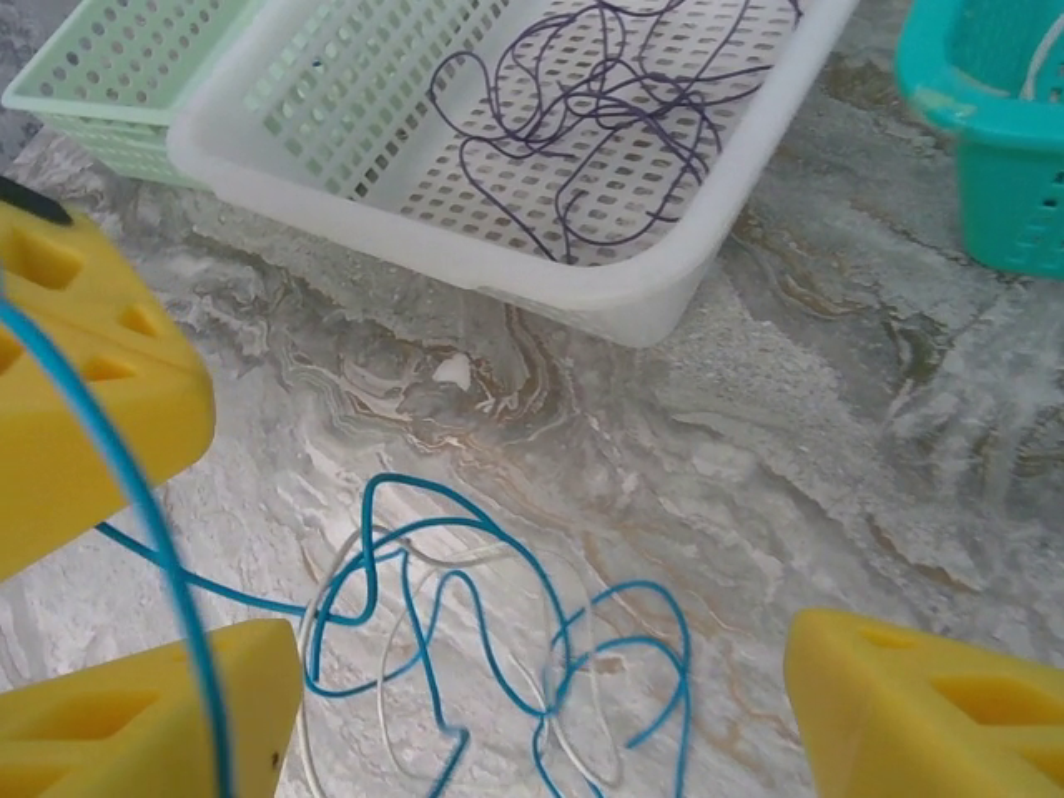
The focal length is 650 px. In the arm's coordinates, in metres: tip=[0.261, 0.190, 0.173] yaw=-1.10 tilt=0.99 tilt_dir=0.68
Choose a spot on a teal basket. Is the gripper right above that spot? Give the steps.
Teal basket: pixel (966, 50)
Spot straight below the gripper: (684, 713)
Offset right in the image ~ 0.122 m
Offset up in the image ~ 0.174 m
Image right, in the arm's axes = (cos(yaw), sin(yaw)) = (cos(-1.10), sin(-1.10)) = (0.454, -0.891)
Image up, in the arm's axes = (-sin(yaw), cos(yaw)) = (0.891, 0.454)
Move = offset right * image right + offset up * image up = 0.122 * (0.454, -0.891) + 0.174 * (0.891, 0.454) = (0.210, -0.030) m
Goal = tip + move = (0.261, 0.190) + (0.210, -0.030) = (0.471, 0.160) m
Length of the move = sqrt(0.210**2 + (-0.030)**2) = 0.212 m
Lined up (within 0.02 m)? 0.212 >= 0.02, so no
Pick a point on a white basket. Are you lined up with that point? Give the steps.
White basket: pixel (311, 128)
Spot straight below the gripper: (684, 713)
Offset right in the image ~ -0.144 m
Offset up in the image ~ 0.274 m
Image right, in the arm's axes = (cos(yaw), sin(yaw)) = (cos(-1.10), sin(-1.10)) = (0.454, -0.891)
Image up, in the arm's axes = (-sin(yaw), cos(yaw)) = (0.891, 0.454)
Move = offset right * image right + offset up * image up = -0.144 * (0.454, -0.891) + 0.274 * (0.891, 0.454) = (0.179, 0.253) m
Goal = tip + move = (0.261, 0.190) + (0.179, 0.253) = (0.440, 0.443) m
Length of the move = sqrt(0.179**2 + 0.253**2) = 0.310 m
Lined up (within 0.02 m)? 0.310 >= 0.02, so no
